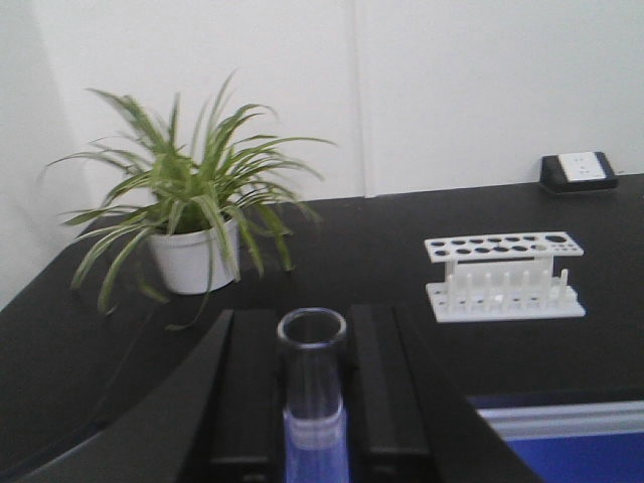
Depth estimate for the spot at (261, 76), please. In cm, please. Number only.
116.0
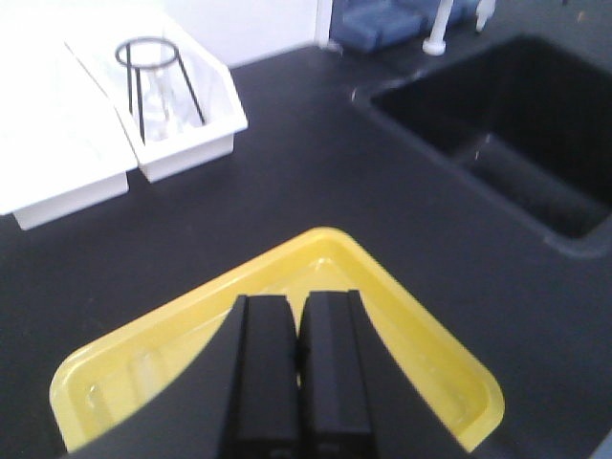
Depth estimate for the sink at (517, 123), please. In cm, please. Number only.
106.6
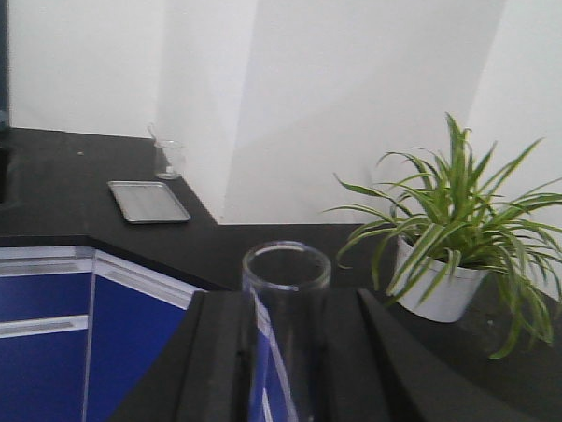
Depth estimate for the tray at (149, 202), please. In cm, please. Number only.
110.6
